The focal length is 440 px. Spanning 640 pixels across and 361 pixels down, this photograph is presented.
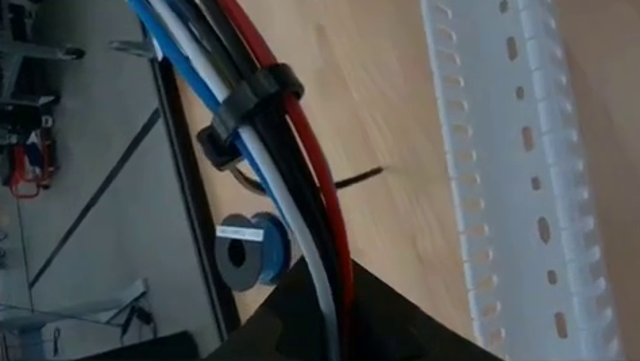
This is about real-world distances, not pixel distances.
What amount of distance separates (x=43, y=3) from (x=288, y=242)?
409.2 centimetres

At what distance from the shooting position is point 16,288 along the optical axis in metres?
4.17

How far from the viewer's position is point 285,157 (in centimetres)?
7.6

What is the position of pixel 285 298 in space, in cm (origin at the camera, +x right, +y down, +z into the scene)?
(-0.6, 2.1, 7.8)

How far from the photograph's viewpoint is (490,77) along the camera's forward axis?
0.858 ft

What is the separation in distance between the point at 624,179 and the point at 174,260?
214.4cm

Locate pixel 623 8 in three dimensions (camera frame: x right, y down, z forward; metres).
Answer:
(0.144, -0.081, 0.219)

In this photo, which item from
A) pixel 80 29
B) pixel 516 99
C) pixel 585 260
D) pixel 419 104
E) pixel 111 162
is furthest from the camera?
pixel 80 29

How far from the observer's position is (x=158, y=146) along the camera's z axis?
7.317ft

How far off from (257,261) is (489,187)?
190mm

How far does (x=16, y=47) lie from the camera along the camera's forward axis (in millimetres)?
2795

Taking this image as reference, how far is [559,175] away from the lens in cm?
23.5

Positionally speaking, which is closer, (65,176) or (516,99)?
(516,99)

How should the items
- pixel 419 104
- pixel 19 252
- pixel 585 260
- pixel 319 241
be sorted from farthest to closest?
pixel 19 252 > pixel 419 104 > pixel 585 260 > pixel 319 241

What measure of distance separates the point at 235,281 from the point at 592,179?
274 millimetres

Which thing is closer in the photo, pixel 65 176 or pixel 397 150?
pixel 397 150

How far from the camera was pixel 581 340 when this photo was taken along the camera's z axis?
228 millimetres

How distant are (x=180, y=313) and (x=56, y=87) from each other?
2.29m

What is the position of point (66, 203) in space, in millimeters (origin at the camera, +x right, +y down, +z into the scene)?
(-1927, 174, 3183)

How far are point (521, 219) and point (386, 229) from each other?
0.09 m

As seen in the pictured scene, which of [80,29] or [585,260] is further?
[80,29]

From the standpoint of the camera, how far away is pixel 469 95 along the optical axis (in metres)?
0.27

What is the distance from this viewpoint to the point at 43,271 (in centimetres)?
359.5
